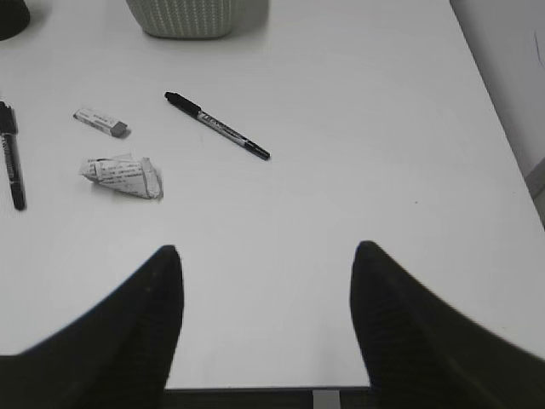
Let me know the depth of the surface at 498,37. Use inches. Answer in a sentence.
The depth of the surface at 498,37 is 19.7 inches.
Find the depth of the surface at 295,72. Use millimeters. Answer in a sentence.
The z-distance from the camera to the surface at 295,72 is 498 millimeters.
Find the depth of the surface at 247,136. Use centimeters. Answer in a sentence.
The z-distance from the camera to the surface at 247,136 is 44.1 centimeters.
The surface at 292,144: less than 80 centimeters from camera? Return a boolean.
True
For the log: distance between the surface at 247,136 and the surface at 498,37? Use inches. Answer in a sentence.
A string stretched from the surface at 247,136 to the surface at 498,37 would measure 12.8 inches.
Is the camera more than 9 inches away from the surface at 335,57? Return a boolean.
True
